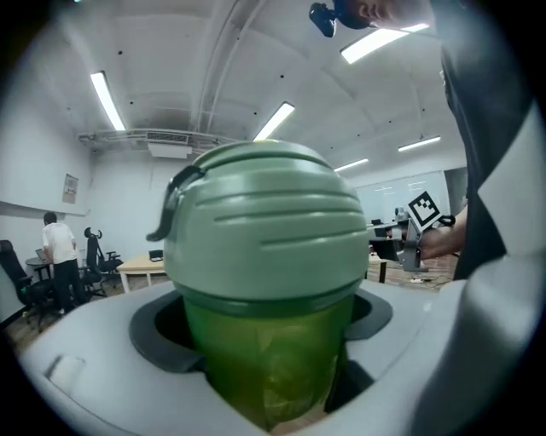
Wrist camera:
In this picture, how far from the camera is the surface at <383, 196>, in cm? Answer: approx. 367.4 cm
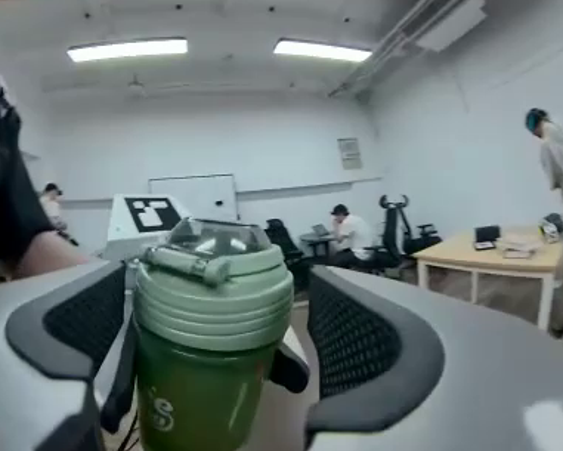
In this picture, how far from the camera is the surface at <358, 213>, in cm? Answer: approx. 409.9 cm
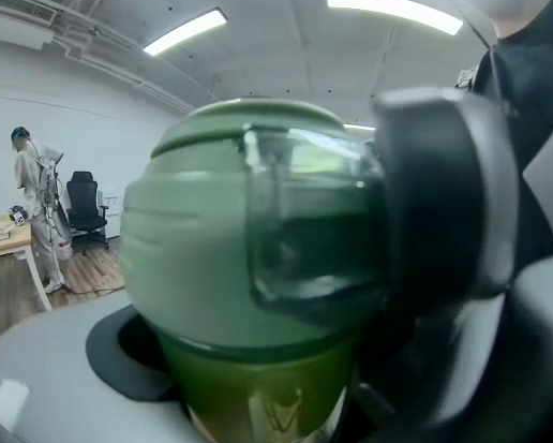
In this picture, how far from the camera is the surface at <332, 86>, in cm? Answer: approx. 299.1 cm
